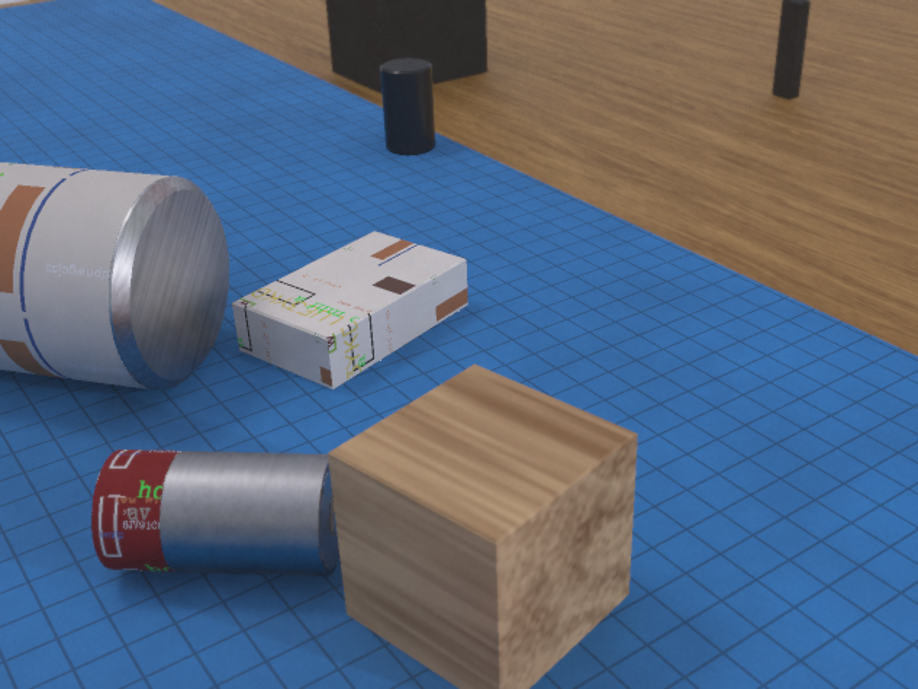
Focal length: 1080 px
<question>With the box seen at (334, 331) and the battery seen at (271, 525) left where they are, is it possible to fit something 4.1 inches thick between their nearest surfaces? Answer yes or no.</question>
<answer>No.</answer>
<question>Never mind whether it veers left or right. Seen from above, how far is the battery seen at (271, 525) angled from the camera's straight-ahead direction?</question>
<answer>Approx. 83°.</answer>
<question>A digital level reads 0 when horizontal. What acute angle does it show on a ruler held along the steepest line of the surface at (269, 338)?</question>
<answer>Approx. 90°.</answer>
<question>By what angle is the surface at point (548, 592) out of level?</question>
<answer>Approx. 90°.</answer>
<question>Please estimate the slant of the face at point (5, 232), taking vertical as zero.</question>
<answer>Approx. 46°.</answer>
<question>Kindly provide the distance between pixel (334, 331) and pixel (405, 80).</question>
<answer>Approx. 9.3 inches.</answer>
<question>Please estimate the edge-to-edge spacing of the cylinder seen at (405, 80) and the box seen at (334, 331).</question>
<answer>Approx. 5.8 inches.</answer>
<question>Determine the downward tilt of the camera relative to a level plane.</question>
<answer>Approx. 30°.</answer>
